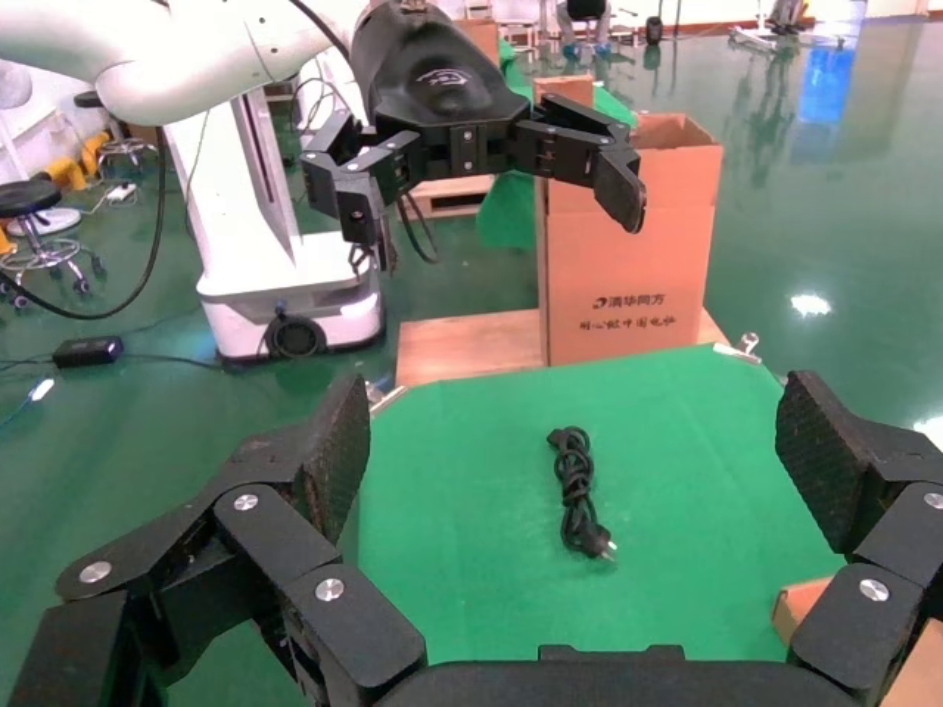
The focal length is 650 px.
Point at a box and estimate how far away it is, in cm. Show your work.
Pixel: (621, 279)
Opposite edges: (538, 241), (710, 236)
Size in the image = √((710 − 538)² + (241 − 236)²) = 172 px
Physical size ≈ 43.9 cm
Distance = focal length × physical size ÷ size in the image = 650 × 43.9 ÷ 172 = 165.9 cm
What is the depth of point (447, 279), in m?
2.805
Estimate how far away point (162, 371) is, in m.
2.414
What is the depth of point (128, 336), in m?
2.646
